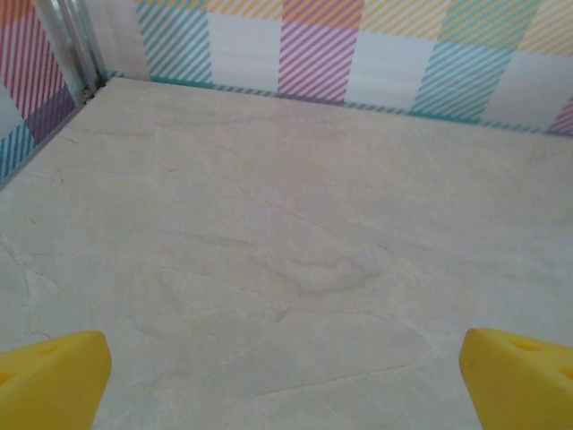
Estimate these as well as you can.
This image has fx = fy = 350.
Pixel column 359, row 417 lies at roughly 0.20 m from the camera.
From the viewpoint of this photo, pixel column 257, row 228 is 0.29 m away.
The distance between the camera and pixel column 556, row 63 comes out to 0.39 m.
The photo places pixel column 555, row 196 at a depth of 0.34 m.
